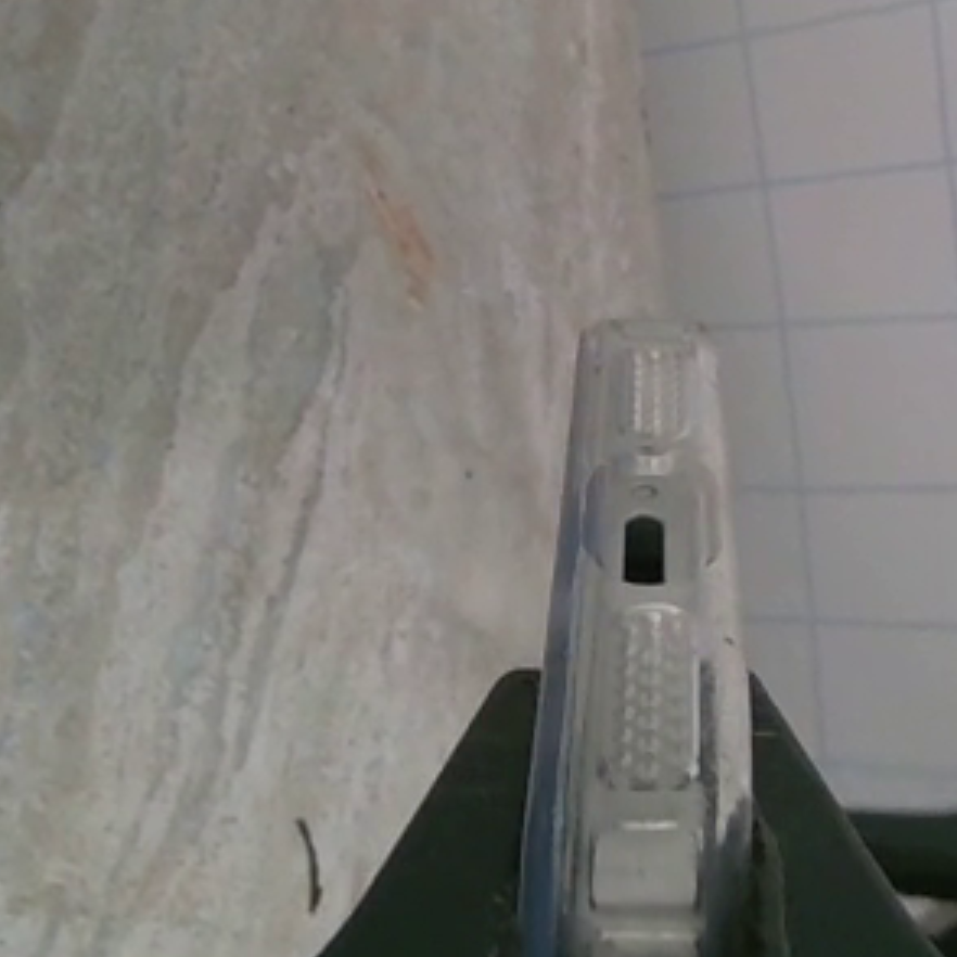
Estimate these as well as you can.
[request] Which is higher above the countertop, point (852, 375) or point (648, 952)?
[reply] point (648, 952)
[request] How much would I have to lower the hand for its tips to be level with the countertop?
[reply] 19.8 cm
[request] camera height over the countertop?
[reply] 24.6 cm
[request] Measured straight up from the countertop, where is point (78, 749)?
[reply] 0.0 cm
